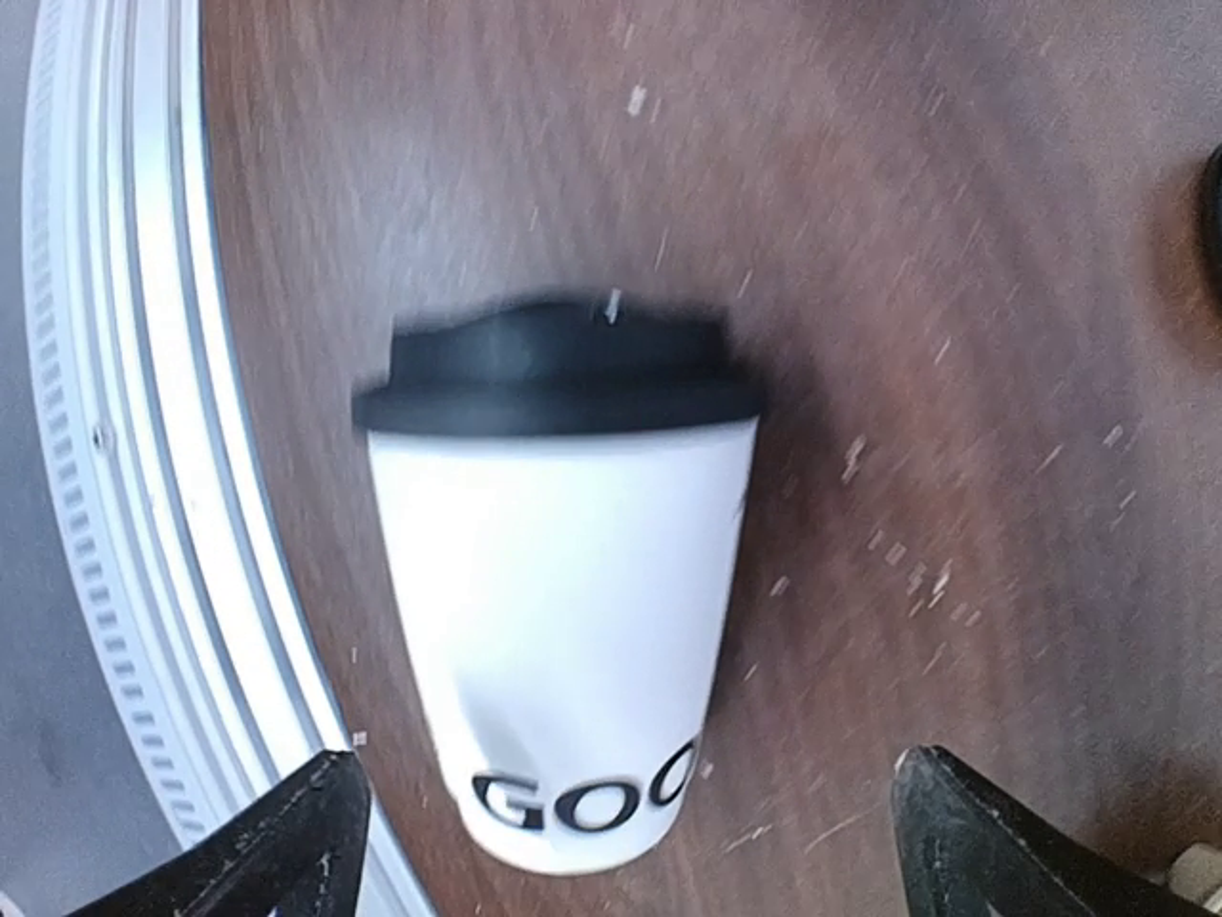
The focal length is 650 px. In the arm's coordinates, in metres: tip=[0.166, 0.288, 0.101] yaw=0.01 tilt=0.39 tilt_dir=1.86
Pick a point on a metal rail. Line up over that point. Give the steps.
Metal rail: at (115, 476)
Where the gripper would land: (647, 724)
Gap right in the picture ≈ -0.216 m
Gap up in the picture ≈ 0.045 m
Picture right, in the arm's axes = (cos(yaw), sin(yaw)) = (cos(0.01), sin(0.01)) = (1.000, 0.010)
Picture up, in the arm's axes = (-sin(yaw), cos(yaw)) = (-0.010, 1.000)
Move = gap right * picture right + gap up * picture up = -0.216 * (1.000, 0.010) + 0.045 * (-0.010, 1.000) = (-0.216, 0.043) m
Goal = tip + move = (0.166, 0.288) + (-0.216, 0.043) = (-0.050, 0.331) m
Distance to move = sqrt((-0.216)^2 + 0.043^2) = 0.220 m
Already lined up (within 0.02 m)? 0.220 >= 0.02, so no
